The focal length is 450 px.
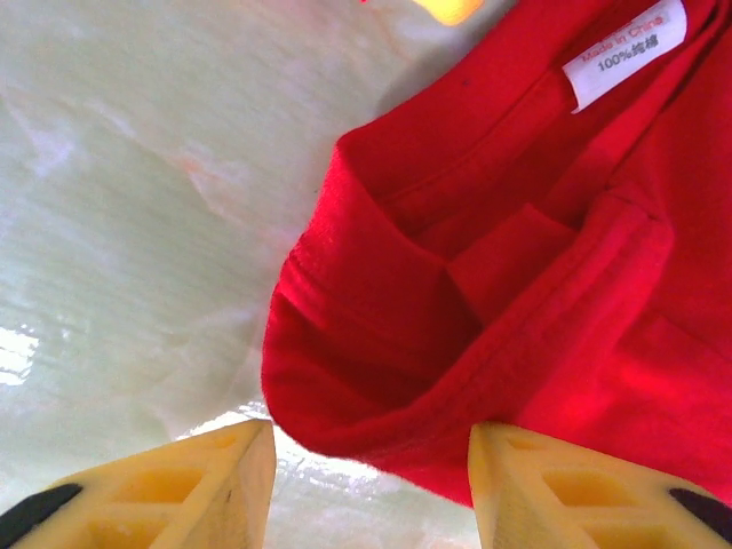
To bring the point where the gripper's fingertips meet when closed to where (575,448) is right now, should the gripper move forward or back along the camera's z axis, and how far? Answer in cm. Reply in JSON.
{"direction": "back", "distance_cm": 1.9}

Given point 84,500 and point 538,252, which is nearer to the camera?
point 84,500

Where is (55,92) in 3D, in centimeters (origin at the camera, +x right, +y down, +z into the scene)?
(-5.4, -3.1, 7.7)

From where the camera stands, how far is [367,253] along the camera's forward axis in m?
0.091

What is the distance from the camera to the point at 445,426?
0.086 meters

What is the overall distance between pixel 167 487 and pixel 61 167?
5.9 cm

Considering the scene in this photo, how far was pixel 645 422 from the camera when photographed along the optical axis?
0.109 meters

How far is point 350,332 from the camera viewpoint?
9.3 centimetres

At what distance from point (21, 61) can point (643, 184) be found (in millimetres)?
125

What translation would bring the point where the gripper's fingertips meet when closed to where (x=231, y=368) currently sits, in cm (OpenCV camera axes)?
(-3.1, -0.9, 0.5)

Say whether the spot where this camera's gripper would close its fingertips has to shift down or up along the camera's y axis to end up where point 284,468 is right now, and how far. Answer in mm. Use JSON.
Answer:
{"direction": "down", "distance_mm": 19}

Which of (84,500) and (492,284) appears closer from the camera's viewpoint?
(84,500)

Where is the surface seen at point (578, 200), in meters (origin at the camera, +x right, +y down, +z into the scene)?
(0.048, -0.017, 0.101)

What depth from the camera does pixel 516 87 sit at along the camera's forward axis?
0.098m

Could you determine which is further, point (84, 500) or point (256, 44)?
point (256, 44)

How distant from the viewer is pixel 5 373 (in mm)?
84

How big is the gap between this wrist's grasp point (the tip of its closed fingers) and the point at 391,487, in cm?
4.5

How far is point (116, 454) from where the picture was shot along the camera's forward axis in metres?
0.096

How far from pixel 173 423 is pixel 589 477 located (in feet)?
0.272

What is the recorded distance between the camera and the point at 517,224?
96 mm

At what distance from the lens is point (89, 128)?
80mm

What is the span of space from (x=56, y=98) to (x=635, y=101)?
0.117m

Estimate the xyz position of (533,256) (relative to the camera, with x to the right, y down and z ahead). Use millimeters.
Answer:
(35, -4, 94)

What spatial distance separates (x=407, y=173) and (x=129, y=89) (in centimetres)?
5.5
